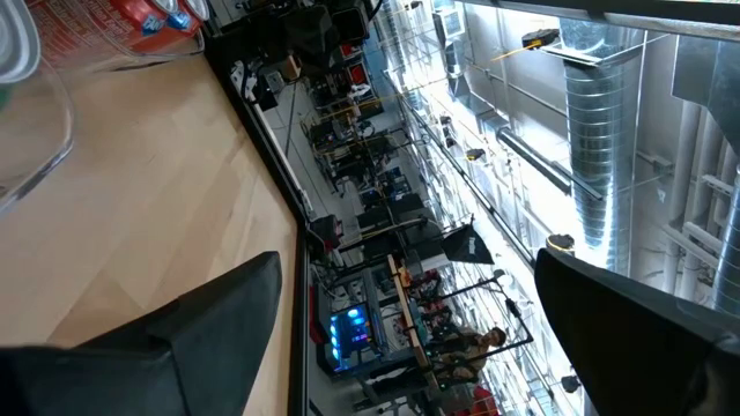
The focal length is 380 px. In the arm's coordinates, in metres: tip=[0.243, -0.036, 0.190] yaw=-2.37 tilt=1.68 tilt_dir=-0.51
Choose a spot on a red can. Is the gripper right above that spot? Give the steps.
Red can: at (152, 17)
Where the gripper would land: left of the picture
Offset right in the picture ≈ -0.169 m (as if seen from straight overhead; perspective puts the point's pixel right of the landing spot)
Offset up in the picture ≈ 0.121 m
Picture right, in the arm's axes = (cos(yaw), sin(yaw)) = (cos(-2.37), sin(-2.37)) = (-0.717, -0.697)
Picture up, in the arm's axes = (-sin(yaw), cos(yaw)) = (0.697, -0.717)
Move = offset right · picture right + offset up · picture up = -0.169 · (-0.717, -0.697) + 0.121 · (0.697, -0.717) = (0.206, 0.031) m
New position = tip + move = (0.243, -0.036) + (0.206, 0.031) = (0.449, -0.005) m
Length of the move = √(0.206² + 0.031²) = 0.208 m
Lined up (within 0.02 m)? 0.208 ≥ 0.02, so no
